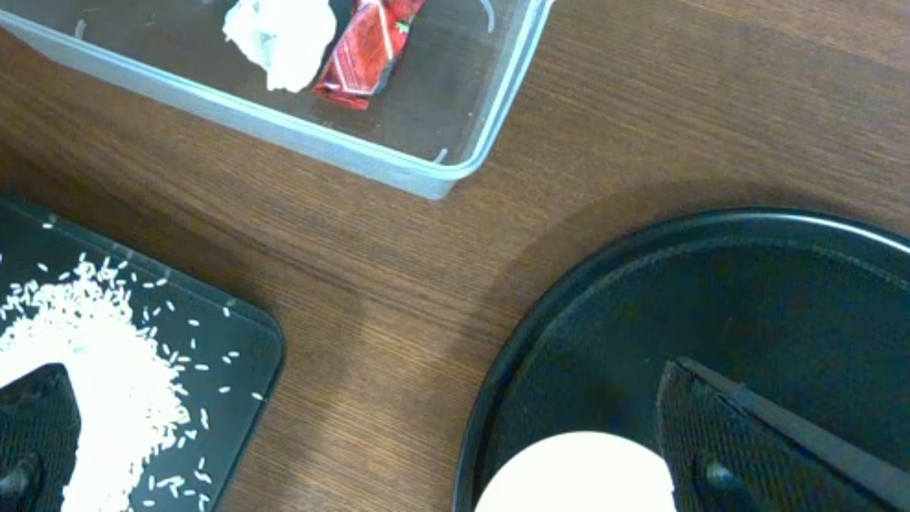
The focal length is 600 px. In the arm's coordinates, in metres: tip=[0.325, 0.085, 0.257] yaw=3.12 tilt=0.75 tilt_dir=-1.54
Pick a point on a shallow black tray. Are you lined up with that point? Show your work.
Shallow black tray: at (794, 297)
Spot straight below the gripper: (386, 373)
Error right in the picture ≈ 0.241 m
Error up in the picture ≈ 0.044 m
Picture right, in the arm's axes = (cos(yaw), sin(yaw)) = (cos(3.12), sin(3.12)) = (-1.000, 0.022)
Picture up, in the arm's axes = (-sin(yaw), cos(yaw)) = (-0.022, -1.000)
Move = error right × picture right + error up × picture up = 0.241 × (-1.000, 0.022) + 0.044 × (-0.022, -1.000) = (-0.242, -0.039) m
New position = tip + move = (0.325, 0.085) + (-0.242, -0.039) = (0.083, 0.046) m
Length of the move = √((-0.242)² + (-0.039)²) = 0.245 m
Lined up (within 0.02 m)? 0.245 ≥ 0.02, so no
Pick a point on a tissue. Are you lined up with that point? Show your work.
Tissue: at (279, 23)
Spot straight below the gripper: (386, 373)
Error right in the picture ≈ -0.067 m
Error up in the picture ≈ 0.208 m
Picture right, in the arm's axes = (cos(yaw), sin(yaw)) = (cos(3.12), sin(3.12)) = (-1.000, 0.022)
Picture up, in the arm's axes = (-sin(yaw), cos(yaw)) = (-0.022, -1.000)
Move = error right × picture right + error up × picture up = -0.067 × (-1.000, 0.022) + 0.208 × (-0.022, -1.000) = (0.062, -0.209) m
New position = tip + move = (0.325, 0.085) + (0.062, -0.209) = (0.387, -0.124) m
Length of the move = √(0.062² + (-0.209)²) = 0.218 m
Lined up (within 0.02 m)? 0.218 ≥ 0.02, so no
